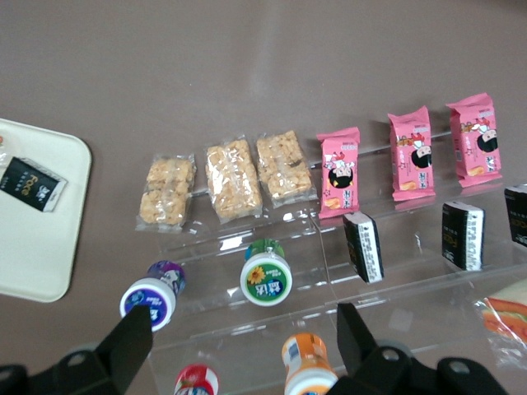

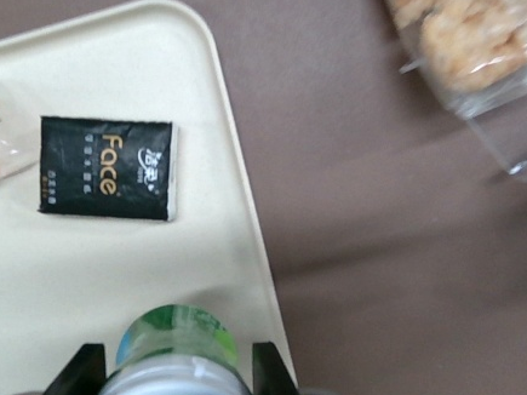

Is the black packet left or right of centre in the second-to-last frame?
right
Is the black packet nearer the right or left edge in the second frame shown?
left
